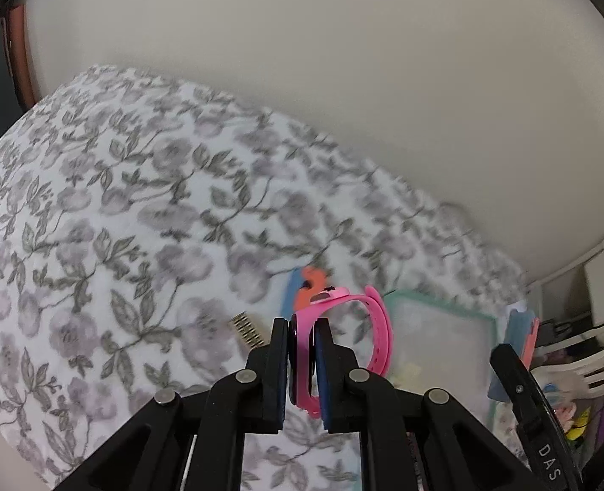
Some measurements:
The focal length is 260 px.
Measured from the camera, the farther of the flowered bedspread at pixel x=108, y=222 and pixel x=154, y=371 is the flowered bedspread at pixel x=108, y=222.
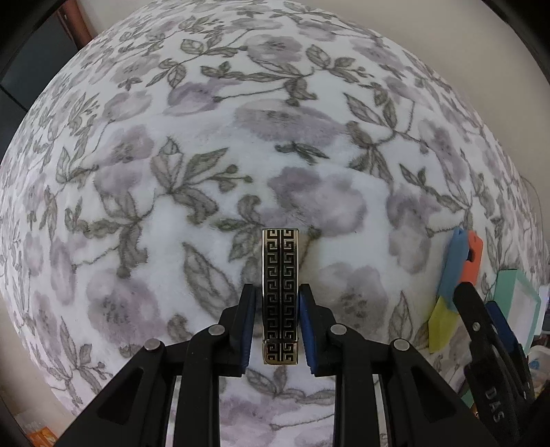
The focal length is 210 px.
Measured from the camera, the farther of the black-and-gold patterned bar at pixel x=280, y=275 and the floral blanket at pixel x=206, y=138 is the floral blanket.
